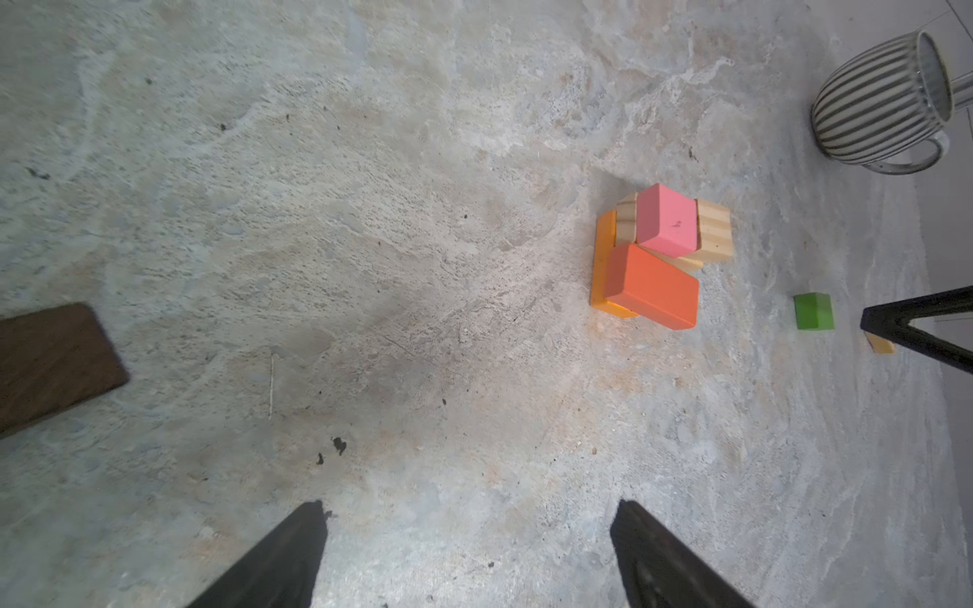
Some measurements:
Is the green block at x=812, y=305 or the pink block at x=667, y=233 nearer my end effector?
A. the pink block
B. the green block
A.
